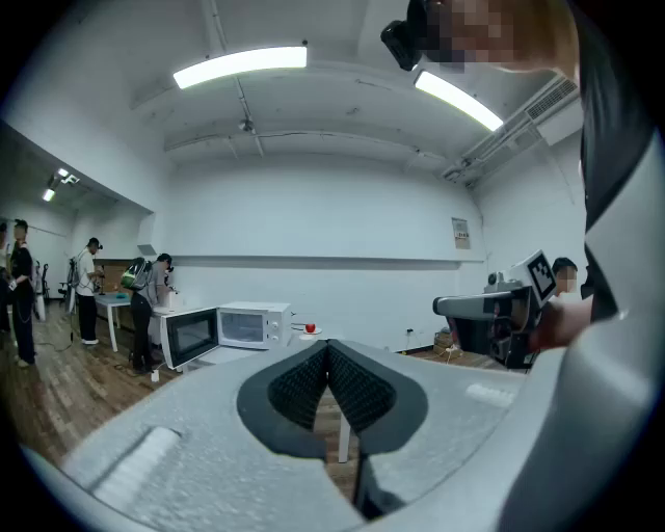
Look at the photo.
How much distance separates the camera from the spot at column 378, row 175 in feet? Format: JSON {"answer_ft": 7.4}
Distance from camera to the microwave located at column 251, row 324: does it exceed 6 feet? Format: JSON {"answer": false}
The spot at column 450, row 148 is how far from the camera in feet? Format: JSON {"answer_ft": 6.4}
